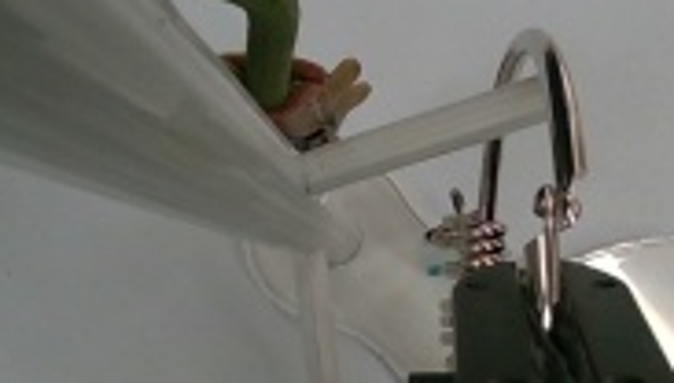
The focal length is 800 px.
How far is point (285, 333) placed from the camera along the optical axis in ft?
0.925

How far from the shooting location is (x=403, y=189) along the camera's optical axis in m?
0.283

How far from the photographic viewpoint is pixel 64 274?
11.57 inches

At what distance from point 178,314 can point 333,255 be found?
2.34 inches

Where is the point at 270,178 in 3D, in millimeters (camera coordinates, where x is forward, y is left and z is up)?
(127, 10, 2)

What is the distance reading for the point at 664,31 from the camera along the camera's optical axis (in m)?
0.279

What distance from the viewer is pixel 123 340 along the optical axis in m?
0.289

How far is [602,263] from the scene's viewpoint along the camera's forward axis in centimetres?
26.8

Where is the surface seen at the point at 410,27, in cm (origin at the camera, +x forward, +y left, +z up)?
(29.1, -2.7, 5.7)

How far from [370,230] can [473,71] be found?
0.220 feet

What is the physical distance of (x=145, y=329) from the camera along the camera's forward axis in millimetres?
288

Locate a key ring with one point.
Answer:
[535,149]

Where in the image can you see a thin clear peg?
[425,134]

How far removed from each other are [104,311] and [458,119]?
0.206 metres

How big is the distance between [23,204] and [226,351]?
0.284 ft

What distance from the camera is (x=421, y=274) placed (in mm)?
276
